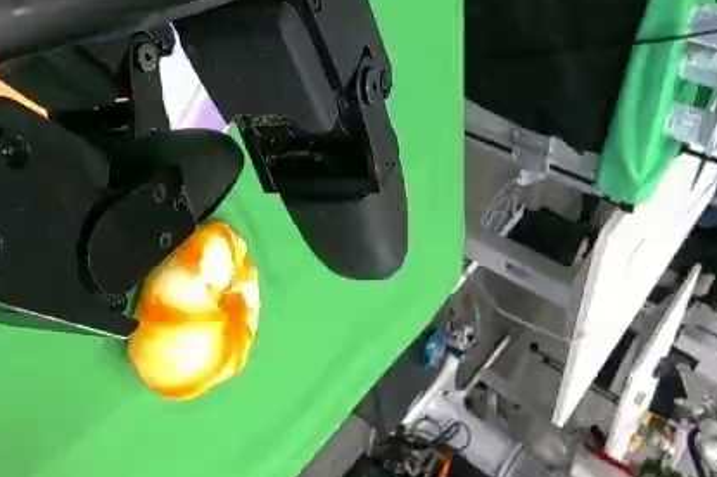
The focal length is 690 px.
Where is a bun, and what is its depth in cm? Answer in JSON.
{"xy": [194, 311], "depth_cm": 38.3}
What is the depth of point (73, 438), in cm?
39.8
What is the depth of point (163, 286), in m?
0.38
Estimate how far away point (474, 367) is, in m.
3.12
